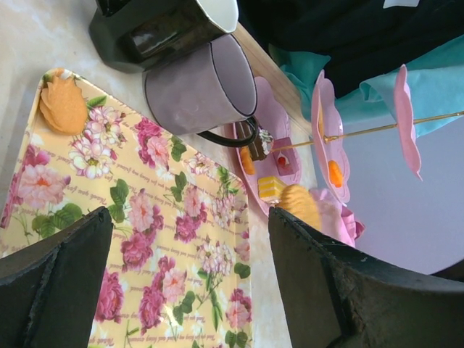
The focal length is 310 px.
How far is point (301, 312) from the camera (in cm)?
10.4
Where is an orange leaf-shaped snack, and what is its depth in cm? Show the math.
Location: (63, 105)
Endpoints: (51, 81), (77, 134)
Apparent size = sqrt((77 - 51)^2 + (134 - 81)^2) = 59 px
Real size: about 4.0 cm
Depth = focal length * real size / apparent size = 310 * 4.0 / 59 = 21.0 cm
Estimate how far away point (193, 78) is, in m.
0.281
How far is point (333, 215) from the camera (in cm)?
64.9
